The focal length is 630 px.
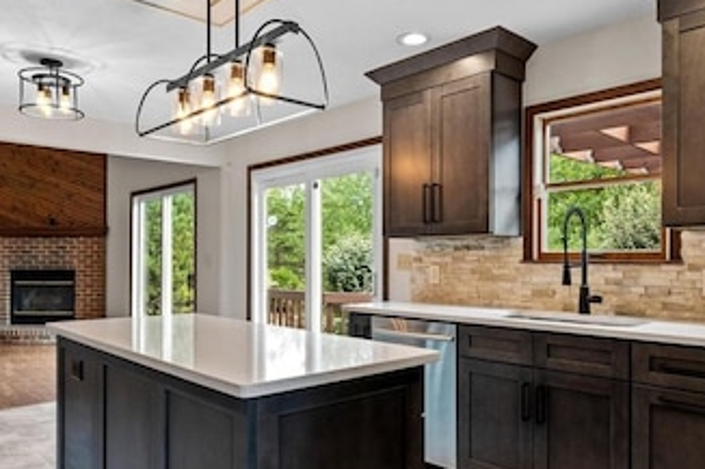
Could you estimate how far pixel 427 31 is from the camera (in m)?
3.57

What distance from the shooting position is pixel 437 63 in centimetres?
386

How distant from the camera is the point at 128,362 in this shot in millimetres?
2182

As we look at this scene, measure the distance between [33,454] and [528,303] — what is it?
3.21 m

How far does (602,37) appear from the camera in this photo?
3490 mm

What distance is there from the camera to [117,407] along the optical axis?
226 centimetres

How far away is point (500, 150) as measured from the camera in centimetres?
368

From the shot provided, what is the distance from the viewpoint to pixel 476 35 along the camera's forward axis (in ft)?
11.9

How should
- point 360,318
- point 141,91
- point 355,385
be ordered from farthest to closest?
point 141,91, point 360,318, point 355,385

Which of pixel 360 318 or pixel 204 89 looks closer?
pixel 204 89

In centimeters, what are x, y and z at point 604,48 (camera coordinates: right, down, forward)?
(136, -100, 348)

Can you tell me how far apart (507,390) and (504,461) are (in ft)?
1.18

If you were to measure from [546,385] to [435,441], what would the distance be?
0.82 meters

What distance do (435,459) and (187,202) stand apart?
520 centimetres

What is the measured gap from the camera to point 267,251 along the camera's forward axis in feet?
20.1

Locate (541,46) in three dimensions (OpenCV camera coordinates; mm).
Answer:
(1104, -1095, 3748)

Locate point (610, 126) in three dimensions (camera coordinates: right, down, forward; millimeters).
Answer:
(1428, -593, 3537)

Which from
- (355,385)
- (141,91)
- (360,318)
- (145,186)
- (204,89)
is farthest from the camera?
(145,186)

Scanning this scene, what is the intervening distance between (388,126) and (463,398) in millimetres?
1890

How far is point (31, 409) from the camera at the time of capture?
4967 millimetres

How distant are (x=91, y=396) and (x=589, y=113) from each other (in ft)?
9.69

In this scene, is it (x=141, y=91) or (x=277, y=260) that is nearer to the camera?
(x=141, y=91)

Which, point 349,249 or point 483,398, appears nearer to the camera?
point 483,398
